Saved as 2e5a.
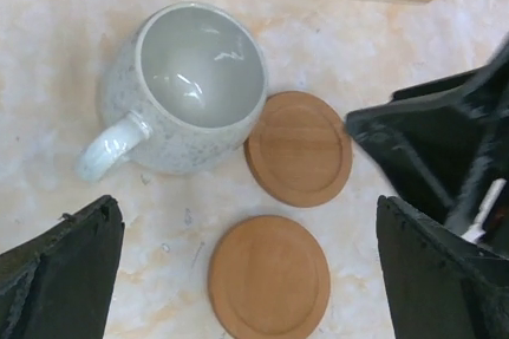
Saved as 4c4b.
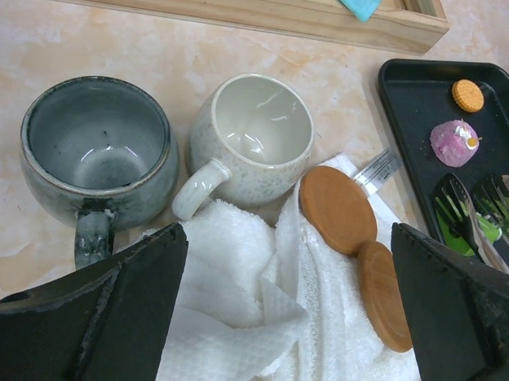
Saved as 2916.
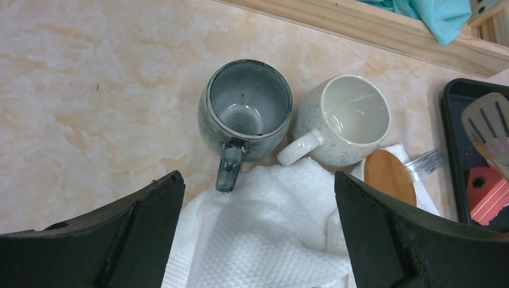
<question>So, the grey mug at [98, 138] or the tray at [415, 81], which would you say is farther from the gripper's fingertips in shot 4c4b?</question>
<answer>The tray</answer>
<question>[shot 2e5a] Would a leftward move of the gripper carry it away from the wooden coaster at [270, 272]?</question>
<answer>Yes</answer>
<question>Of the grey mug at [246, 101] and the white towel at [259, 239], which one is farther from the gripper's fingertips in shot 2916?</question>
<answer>The grey mug</answer>
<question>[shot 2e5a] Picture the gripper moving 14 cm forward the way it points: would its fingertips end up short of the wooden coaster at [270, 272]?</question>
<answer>No</answer>
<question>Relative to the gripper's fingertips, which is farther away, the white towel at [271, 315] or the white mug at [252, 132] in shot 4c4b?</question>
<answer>The white mug</answer>
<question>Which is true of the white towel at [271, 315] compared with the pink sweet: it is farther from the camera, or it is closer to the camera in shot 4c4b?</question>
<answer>Closer</answer>
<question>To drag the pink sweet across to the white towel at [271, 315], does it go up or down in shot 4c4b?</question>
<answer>Down</answer>
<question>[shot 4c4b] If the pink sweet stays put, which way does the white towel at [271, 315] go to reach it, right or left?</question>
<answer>Right</answer>
